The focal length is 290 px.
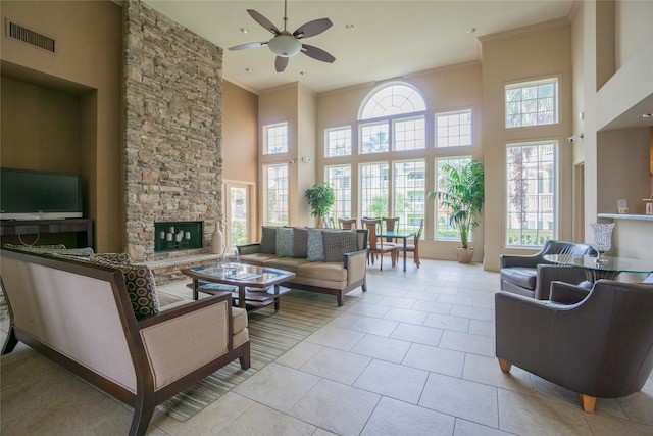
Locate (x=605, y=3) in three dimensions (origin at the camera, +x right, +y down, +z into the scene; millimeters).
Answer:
(3557, -2732, 3740)

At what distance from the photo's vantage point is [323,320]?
3.36 metres

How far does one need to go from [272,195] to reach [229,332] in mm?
6786

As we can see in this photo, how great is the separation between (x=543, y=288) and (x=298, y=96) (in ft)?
23.5

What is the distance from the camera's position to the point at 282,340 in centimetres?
284

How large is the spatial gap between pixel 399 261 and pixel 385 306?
3.32m

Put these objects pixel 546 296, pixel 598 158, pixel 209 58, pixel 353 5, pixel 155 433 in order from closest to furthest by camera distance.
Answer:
1. pixel 155 433
2. pixel 546 296
3. pixel 598 158
4. pixel 353 5
5. pixel 209 58

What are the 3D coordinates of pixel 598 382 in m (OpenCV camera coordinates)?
(1.60, 0.97, 1.73)

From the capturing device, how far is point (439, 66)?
7133 mm

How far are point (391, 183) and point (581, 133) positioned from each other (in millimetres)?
3930

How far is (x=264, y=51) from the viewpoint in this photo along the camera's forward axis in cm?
639

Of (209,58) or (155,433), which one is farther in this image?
(209,58)

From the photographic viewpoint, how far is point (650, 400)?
1.94m

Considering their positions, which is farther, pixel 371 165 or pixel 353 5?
pixel 371 165

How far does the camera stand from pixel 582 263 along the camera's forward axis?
100 inches

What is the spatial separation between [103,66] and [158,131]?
1155 millimetres

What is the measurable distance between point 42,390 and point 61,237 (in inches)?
131

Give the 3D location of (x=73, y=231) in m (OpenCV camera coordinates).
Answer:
(-3.80, 0.20, 4.42)

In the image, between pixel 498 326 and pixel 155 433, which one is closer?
pixel 155 433

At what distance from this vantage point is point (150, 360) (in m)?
1.65

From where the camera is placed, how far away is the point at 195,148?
5812 mm

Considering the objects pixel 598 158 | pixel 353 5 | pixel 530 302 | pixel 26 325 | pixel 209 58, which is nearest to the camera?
pixel 530 302

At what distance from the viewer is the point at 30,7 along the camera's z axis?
387 centimetres
